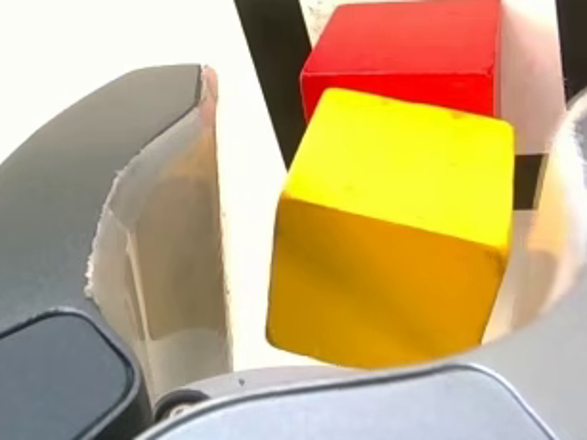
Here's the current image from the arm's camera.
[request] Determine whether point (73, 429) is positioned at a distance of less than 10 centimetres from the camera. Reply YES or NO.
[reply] YES
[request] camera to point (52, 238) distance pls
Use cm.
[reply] 8.0 centimetres
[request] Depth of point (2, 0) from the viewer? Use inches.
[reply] 8.6 inches
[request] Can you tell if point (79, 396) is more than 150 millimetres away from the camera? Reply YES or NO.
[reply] NO
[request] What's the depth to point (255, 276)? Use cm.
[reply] 26.2 centimetres
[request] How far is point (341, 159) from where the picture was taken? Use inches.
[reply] 5.7 inches
